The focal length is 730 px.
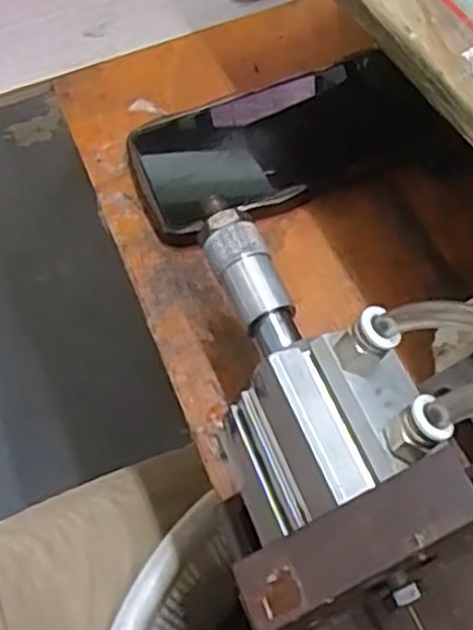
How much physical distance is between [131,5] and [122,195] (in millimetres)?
157

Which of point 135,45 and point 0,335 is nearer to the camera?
point 135,45

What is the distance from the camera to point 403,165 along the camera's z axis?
14.79 inches

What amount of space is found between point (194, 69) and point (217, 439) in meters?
0.225

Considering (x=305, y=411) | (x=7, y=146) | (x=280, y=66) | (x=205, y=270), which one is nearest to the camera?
(x=305, y=411)

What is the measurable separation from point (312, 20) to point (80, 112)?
0.155 meters

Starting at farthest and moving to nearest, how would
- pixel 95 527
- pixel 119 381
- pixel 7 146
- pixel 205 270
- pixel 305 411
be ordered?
1. pixel 7 146
2. pixel 119 381
3. pixel 95 527
4. pixel 205 270
5. pixel 305 411

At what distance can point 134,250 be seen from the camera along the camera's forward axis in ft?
1.232

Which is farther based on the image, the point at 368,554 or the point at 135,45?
the point at 135,45

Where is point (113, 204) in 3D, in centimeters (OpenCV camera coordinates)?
(-6.5, -6.0, 38.9)

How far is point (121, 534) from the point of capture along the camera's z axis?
51.0cm

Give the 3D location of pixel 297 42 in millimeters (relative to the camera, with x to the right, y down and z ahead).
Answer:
(37, -168, 433)

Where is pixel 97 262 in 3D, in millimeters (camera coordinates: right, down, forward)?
(-225, -89, 1201)

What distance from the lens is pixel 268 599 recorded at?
213 millimetres

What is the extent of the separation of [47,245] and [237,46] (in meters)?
0.858

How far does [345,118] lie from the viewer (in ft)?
1.241

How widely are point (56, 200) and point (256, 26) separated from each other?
2.894ft

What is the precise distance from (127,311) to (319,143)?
80.7cm

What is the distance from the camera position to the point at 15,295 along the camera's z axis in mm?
1204

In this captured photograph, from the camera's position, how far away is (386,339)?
0.231m

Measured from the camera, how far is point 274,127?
1.279ft

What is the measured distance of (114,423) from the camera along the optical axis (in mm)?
1121

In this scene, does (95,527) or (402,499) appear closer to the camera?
(402,499)
